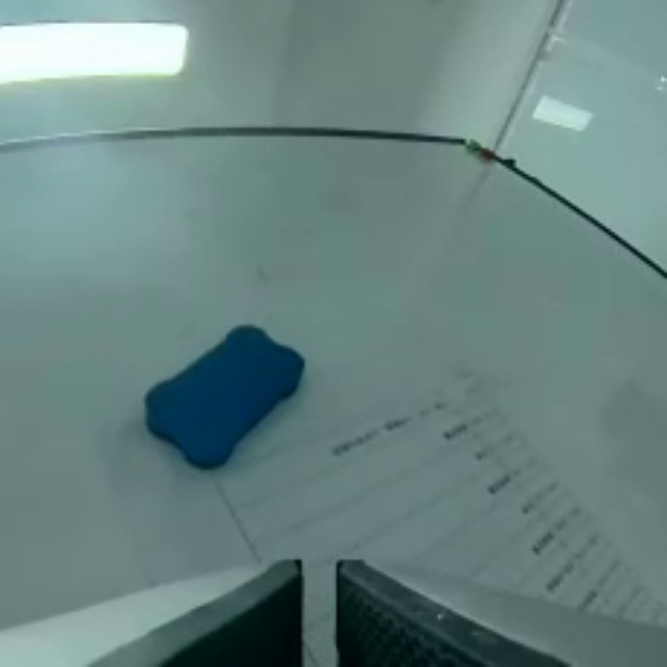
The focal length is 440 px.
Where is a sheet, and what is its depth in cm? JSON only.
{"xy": [508, 485], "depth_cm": 20.3}
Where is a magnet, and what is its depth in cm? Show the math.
Pixel: (227, 398)
Edges: (195, 364), (257, 425)
Apparent span = √((257 − 195)² + (425 − 364)²) = 87 px
Actual span ≈ 4.0 cm
Depth = focal length × actual span / apparent span = 440 × 4.0 / 87 = 20.2 cm
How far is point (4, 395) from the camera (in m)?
0.174
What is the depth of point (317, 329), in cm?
26.0
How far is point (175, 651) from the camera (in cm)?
6.2
